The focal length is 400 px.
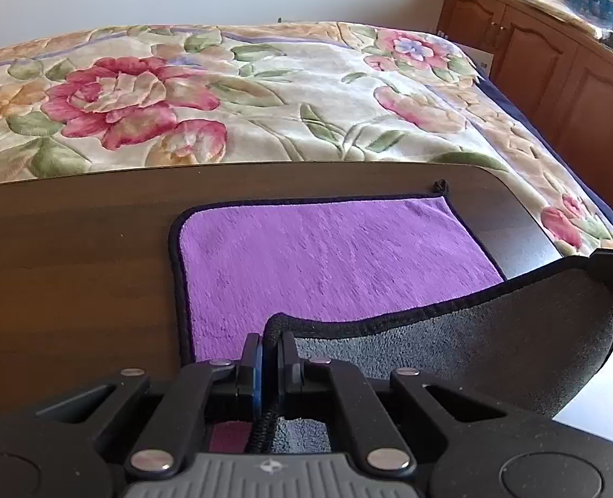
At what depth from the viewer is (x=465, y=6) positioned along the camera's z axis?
4.486 feet

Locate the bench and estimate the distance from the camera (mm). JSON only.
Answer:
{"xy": [15, 286], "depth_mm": 236}

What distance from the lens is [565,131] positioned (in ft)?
3.56

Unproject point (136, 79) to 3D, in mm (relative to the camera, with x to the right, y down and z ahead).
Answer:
(-250, -255, 523)

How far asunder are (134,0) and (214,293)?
136.7cm

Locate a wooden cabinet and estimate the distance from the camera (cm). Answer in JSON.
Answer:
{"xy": [554, 65], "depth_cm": 105.8}

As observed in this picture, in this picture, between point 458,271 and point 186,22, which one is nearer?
point 458,271

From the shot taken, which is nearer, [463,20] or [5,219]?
[5,219]

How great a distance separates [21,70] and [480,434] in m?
0.76

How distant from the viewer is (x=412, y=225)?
36.2 cm

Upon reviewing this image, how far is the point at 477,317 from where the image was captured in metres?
0.21

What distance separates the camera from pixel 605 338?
19.2 cm

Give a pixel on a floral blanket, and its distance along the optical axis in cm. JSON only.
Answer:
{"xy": [183, 114], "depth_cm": 47.0}

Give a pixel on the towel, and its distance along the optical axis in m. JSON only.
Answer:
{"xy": [323, 263], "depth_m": 0.306}

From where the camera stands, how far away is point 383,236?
0.34 metres

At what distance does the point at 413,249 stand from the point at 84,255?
0.27 m

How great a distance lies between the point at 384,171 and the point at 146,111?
30.4 centimetres

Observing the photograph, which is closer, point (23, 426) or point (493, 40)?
point (23, 426)

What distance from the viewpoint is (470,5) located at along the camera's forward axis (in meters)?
1.34

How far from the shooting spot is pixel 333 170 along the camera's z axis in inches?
16.05

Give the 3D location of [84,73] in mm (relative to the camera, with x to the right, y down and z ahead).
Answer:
(-343, -277, 515)
